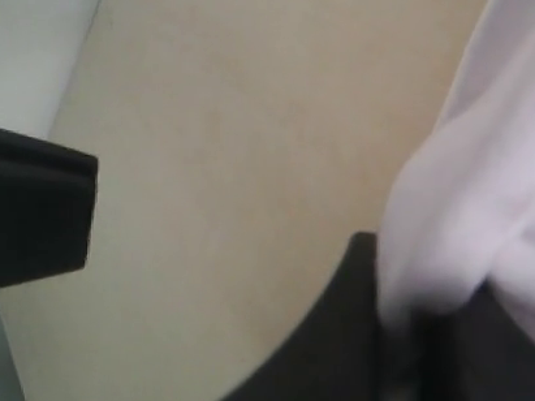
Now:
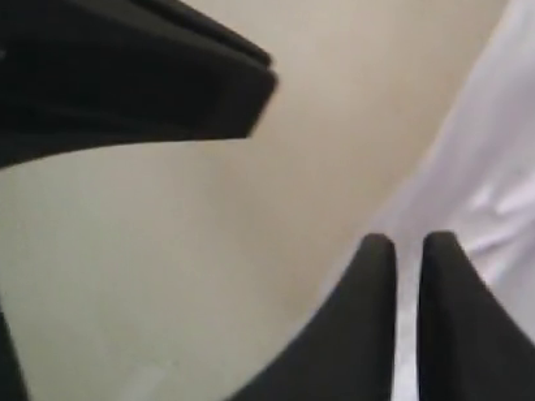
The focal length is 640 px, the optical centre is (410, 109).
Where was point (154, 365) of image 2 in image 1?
out of view
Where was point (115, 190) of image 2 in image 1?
[114, 308]
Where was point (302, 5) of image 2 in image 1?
[264, 80]
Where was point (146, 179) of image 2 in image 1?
[140, 291]
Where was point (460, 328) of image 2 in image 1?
on the gripper
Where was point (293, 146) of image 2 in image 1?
[268, 235]
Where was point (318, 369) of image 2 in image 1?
on the gripper
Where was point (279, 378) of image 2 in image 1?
on the gripper
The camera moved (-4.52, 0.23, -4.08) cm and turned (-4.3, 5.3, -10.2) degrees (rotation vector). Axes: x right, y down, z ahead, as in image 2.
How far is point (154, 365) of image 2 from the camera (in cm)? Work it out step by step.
Same point in image 1: out of view, so can't triangulate
Depth by eye ≈ 38.2 cm
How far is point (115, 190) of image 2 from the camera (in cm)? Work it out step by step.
Same point in image 1: (114, 308)
Lens distortion: small
With the camera's turn undone = (114, 308) rotated by (4.3, -5.3, 10.2) degrees = (17, 203)
Parallax in x = 17 - 115 = -98 px
Pixels from centre = 17 - 410 = -393 px
Depth = (focal length × move right - pixels from centre × move ahead) / parallax = (640 × (-4.52) - (-393) × (-4.08)) / (-98) = (-2892.8 - 1603.44) / (-98) = -4496.24 / (-98) = 45.9 cm
